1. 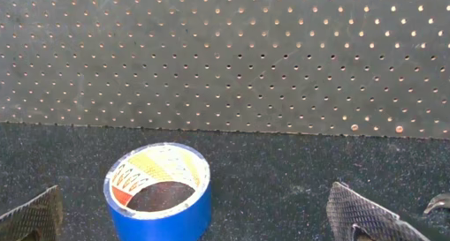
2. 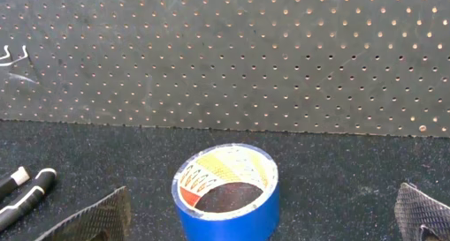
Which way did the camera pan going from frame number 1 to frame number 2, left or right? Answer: left
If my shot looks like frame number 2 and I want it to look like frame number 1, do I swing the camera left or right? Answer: right
